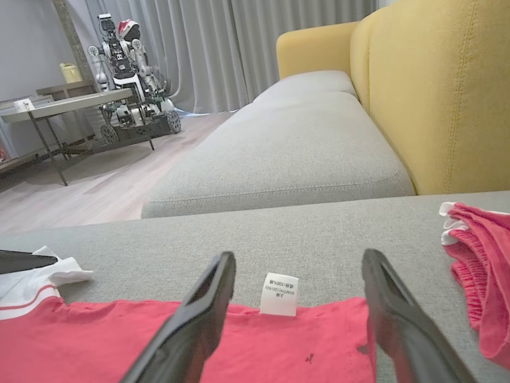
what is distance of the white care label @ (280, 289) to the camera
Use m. 0.229
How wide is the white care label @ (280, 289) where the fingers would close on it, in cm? 2.5
